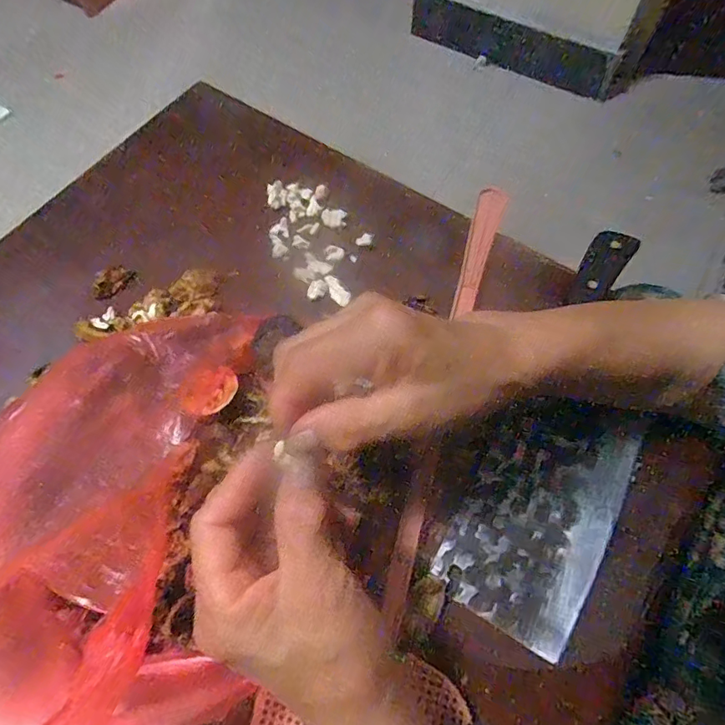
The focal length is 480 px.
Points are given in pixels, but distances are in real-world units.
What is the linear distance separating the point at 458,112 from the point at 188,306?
85.3cm

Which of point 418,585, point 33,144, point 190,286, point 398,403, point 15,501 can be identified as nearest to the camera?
point 398,403

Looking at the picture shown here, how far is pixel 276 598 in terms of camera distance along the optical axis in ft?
0.632

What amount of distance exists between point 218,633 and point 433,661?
0.493ft

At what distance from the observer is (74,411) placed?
27.7 centimetres

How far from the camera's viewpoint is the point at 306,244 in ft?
1.332

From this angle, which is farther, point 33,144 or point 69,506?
point 33,144

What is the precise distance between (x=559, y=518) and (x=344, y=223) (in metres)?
0.285

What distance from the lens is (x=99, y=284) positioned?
38.9 centimetres

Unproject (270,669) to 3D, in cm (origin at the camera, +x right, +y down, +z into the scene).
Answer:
(-3.6, 11.9, 18.4)

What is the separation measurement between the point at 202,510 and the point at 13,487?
113mm

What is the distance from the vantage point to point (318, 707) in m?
0.185

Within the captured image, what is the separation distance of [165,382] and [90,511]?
0.092 m

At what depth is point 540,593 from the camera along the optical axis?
0.976 feet

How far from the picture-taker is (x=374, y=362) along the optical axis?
0.198m

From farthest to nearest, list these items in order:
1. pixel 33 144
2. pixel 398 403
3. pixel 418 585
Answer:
1. pixel 33 144
2. pixel 418 585
3. pixel 398 403

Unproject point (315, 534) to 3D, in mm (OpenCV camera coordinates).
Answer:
(-20, 73, 201)

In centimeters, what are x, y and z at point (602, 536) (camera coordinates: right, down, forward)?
(15.5, 11.2, 30.6)

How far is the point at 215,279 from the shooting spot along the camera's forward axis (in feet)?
1.270

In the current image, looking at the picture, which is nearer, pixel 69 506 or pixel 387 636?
pixel 69 506

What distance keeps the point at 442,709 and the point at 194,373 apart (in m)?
0.246

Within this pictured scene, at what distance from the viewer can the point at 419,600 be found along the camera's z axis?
29.4 centimetres

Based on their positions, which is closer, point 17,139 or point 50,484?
point 50,484
